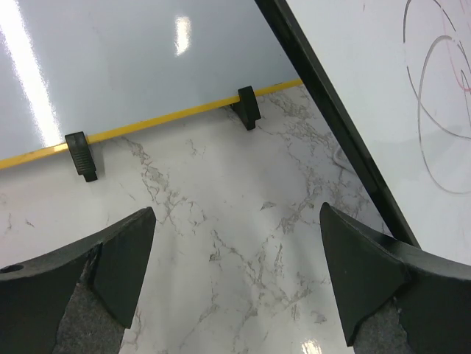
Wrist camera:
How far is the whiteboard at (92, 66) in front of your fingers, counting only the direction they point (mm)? 130
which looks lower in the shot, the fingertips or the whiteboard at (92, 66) the fingertips
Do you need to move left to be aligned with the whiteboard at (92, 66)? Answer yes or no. yes
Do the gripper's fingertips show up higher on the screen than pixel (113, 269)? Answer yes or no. yes
